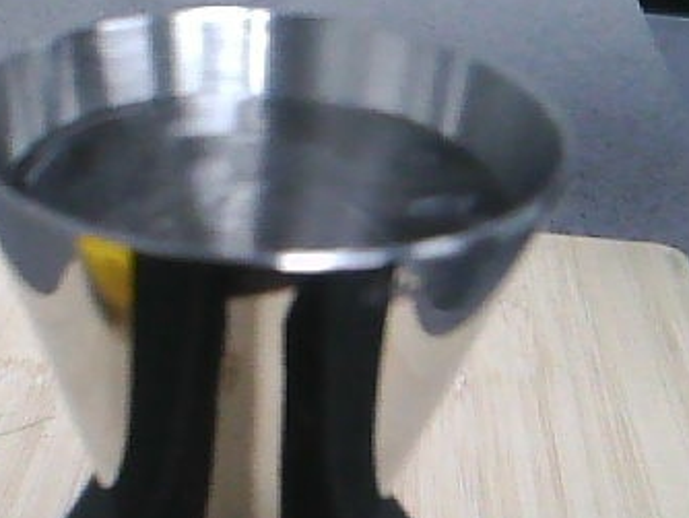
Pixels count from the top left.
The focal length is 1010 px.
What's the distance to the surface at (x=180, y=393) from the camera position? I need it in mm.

I'd say 70 millimetres.

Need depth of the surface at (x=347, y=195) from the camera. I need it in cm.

The depth is 9.8 centimetres.

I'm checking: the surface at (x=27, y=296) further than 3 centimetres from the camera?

Yes

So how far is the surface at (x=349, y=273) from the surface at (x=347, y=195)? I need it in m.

approx 0.036 metres

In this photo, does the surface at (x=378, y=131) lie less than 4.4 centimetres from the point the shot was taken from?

No

